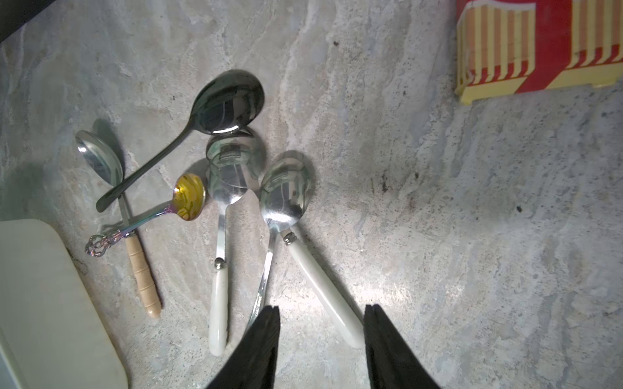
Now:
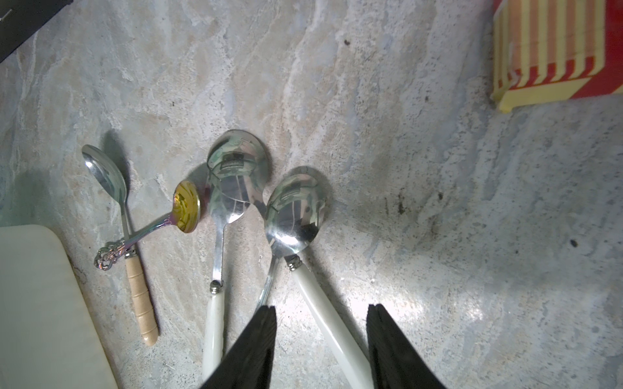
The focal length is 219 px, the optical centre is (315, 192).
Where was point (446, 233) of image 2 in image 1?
[422, 206]
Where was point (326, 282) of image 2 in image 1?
[321, 255]
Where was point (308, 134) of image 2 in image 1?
[303, 124]
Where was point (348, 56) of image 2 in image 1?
[338, 55]
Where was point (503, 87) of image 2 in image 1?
[463, 84]
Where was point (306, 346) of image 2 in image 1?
[305, 312]
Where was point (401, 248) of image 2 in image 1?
[385, 221]
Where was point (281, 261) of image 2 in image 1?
[280, 239]
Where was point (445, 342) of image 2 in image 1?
[422, 297]
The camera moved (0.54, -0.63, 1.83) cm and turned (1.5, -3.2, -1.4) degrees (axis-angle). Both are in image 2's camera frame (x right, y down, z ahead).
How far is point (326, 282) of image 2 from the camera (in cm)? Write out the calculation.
Same point in image 1: (321, 255)
Lens distortion: small
Corrected for the turn = (321, 255) rotated by (-1.5, 3.2, 1.4) degrees = (332, 262)
Shift in y = 262 − 282 = -20 px
Pixels from centre = 262 − 192 = 70 px
Depth = (focal length × move down − pixels from centre × move ahead) ÷ shift = (219 × (-0.63) − 70 × 1.83) ÷ (-20) = (-137.97 − 128.1) ÷ (-20) = -266.07 ÷ (-20) = 13.3 cm
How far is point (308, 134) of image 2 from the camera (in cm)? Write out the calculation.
Same point in image 1: (303, 124)
Lens distortion: small
Corrected for the turn = (303, 124) rotated by (-1.5, 3.2, 1.4) degrees = (317, 130)
Shift in x = 317 − 308 = 9 px, too small to triangulate
Depth by eye ≈ 13.2 cm
